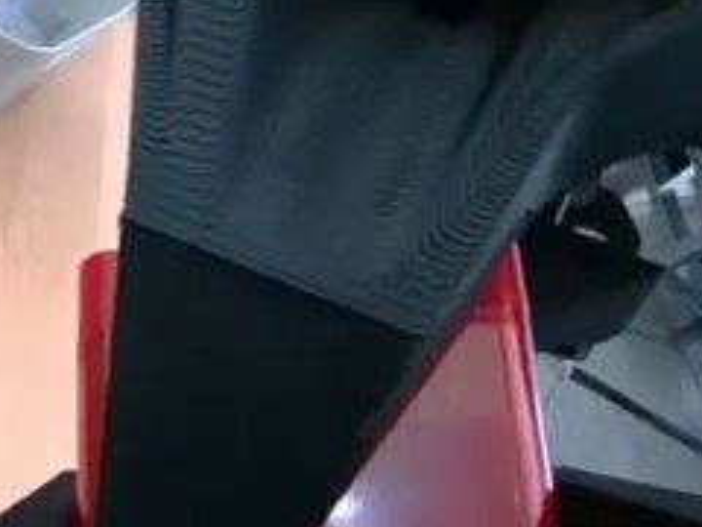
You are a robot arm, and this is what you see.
Operator: Taking depth into account, what's the distance between the spot at [276, 13] and the spot at [361, 505] in inches?
Robot: roughly 1.8 inches
Operator: Estimate the camera's range to the spot at [697, 80]. [inches]
Robot: roughly 3.2 inches
Operator: Work out whether the spot at [48, 159] or the spot at [267, 466] is the more distant one.
Robot: the spot at [48, 159]
Operator: Can you tell how far the spot at [475, 51] is from the camera in inches?
Robot: roughly 3.0 inches
Operator: How far from the camera would you say the spot at [276, 13] is in inches?
Robot: roughly 3.1 inches
Operator: From this vantage point, how far off is the spot at [361, 505] in inches?
Robot: roughly 3.5 inches
Operator: How much is the distance from the spot at [267, 466] to the spot at [48, 159] in inches?
Robot: roughly 16.5 inches
Operator: Give me the range from the camera to the spot at [331, 291]. [inches]
Robot: roughly 2.9 inches
